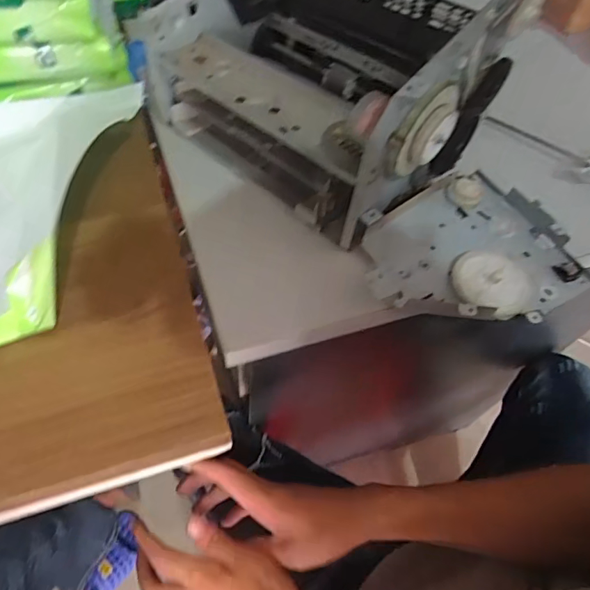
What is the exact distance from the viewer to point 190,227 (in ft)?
1.479

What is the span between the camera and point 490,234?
48.1 cm

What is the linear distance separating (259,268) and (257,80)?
19.7cm

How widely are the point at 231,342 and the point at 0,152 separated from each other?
0.356 metres

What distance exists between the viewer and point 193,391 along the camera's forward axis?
36.4 centimetres

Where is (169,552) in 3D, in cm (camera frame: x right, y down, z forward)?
(-10.7, 21.8, 37.8)

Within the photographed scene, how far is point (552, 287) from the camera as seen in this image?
458mm

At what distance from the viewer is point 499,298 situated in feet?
1.425

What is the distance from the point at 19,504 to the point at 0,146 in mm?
389

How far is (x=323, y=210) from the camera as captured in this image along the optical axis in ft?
1.515

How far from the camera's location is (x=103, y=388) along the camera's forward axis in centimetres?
36.0

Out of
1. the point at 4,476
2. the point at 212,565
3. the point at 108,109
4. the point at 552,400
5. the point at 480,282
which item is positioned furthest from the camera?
the point at 552,400

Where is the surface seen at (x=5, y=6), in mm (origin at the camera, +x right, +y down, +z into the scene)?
(-292, -290, 427)

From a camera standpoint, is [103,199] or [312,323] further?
[103,199]

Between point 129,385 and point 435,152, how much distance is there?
330mm

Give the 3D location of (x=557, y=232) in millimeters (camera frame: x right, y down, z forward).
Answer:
(245, -59, 465)

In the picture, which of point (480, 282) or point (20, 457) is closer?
point (20, 457)

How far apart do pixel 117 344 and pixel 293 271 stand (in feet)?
0.582

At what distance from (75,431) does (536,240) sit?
467mm

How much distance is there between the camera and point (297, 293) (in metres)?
0.436

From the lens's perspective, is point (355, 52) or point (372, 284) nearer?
point (372, 284)

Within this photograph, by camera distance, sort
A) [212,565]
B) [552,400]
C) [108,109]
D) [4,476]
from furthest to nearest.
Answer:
[552,400]
[108,109]
[212,565]
[4,476]

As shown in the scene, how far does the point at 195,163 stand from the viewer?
511 mm
